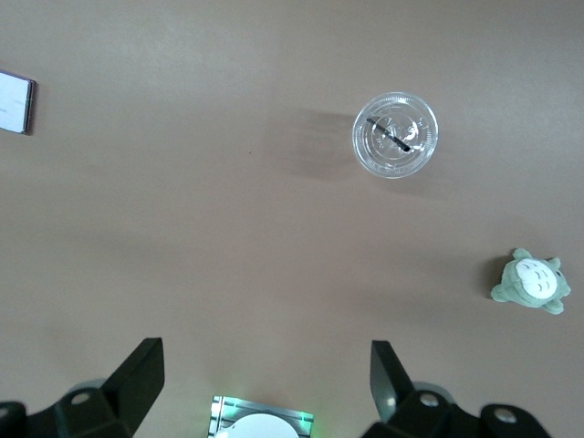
The z-distance from the camera to the spot at [310, 203] is 0.578m.
Relative to the camera, the spot at [432, 217] sits at a depth of 0.572m.
The range from the camera to the spot at [219, 374] is 0.665m.
As the crow flies, the spot at [432, 217] to the spot at [206, 207] is 0.370m.
The estimated depth of the spot at [422, 300] from the camera is 0.607m.
From the viewpoint of this photo, the spot at [243, 388] is 0.669m away.
